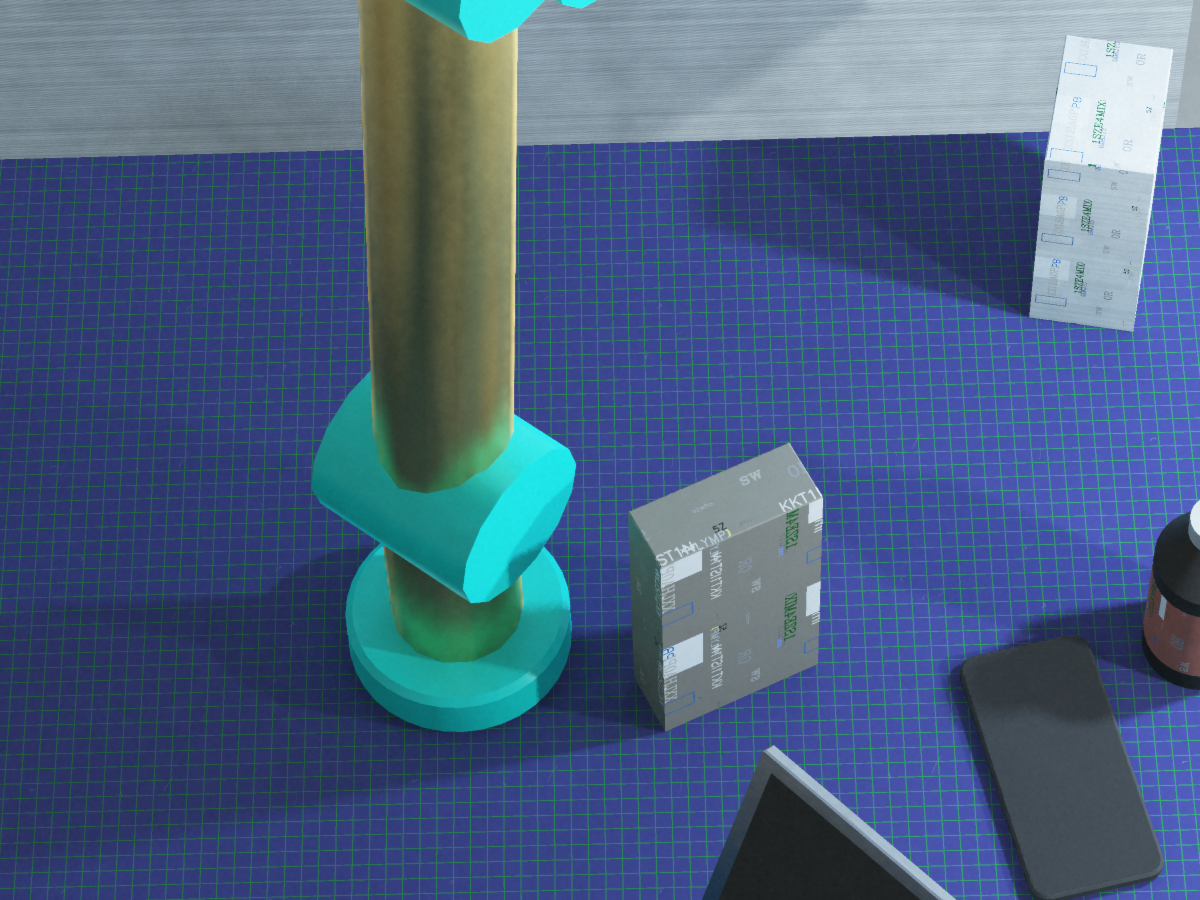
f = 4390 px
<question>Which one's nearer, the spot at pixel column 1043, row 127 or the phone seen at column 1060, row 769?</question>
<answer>The phone seen at column 1060, row 769.</answer>
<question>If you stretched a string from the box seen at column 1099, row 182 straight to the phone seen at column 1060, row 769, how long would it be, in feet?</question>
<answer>1.1 ft.</answer>
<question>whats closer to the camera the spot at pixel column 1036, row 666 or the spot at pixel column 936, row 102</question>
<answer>The spot at pixel column 1036, row 666.</answer>
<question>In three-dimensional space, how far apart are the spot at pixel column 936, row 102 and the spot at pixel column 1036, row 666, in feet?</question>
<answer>2.4 ft.</answer>
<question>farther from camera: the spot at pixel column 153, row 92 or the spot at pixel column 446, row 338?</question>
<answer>The spot at pixel column 153, row 92.</answer>
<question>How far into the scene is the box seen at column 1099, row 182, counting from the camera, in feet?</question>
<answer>8.0 ft.</answer>
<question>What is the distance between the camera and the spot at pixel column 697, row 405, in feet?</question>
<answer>8.3 ft.</answer>
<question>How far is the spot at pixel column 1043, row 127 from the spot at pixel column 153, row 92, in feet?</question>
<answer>2.1 ft.</answer>
